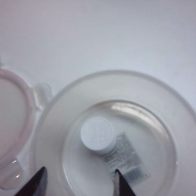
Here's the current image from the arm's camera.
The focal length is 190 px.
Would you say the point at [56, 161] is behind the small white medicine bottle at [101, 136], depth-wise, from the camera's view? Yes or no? Yes.
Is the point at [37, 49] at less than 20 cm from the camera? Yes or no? No.
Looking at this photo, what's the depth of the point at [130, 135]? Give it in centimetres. 22.9 cm.
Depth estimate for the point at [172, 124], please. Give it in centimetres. 22.8 cm.
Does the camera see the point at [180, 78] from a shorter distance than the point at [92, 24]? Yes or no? Yes.
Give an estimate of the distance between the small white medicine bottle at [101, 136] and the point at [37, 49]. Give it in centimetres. 20.1 cm.
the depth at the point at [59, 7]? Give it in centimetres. 32.9 cm.
